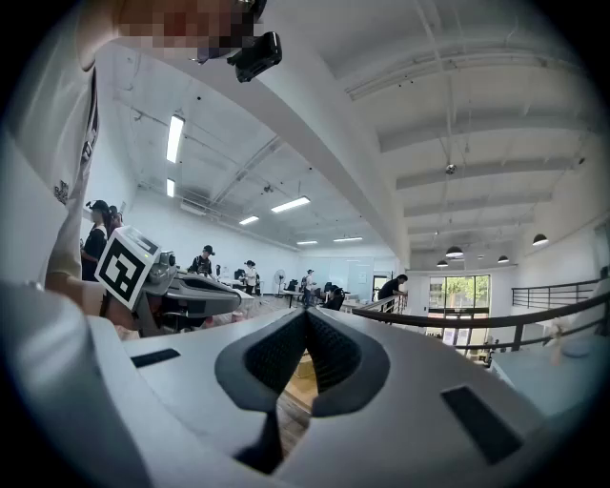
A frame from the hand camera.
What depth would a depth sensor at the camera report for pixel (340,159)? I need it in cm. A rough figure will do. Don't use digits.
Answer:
one hundred five centimetres
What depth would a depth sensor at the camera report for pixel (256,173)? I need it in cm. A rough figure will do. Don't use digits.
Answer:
three hundred forty-eight centimetres
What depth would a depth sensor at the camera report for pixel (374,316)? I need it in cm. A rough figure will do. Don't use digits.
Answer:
one hundred twenty centimetres
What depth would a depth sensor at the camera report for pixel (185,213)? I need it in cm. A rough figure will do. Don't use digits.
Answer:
four hundred sixty-six centimetres
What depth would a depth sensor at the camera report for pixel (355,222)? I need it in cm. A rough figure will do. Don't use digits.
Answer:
five hundred eighty-nine centimetres
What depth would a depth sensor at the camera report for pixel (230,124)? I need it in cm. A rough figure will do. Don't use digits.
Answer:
one hundred ninety centimetres
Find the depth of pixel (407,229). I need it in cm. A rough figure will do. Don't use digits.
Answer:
five hundred twelve centimetres
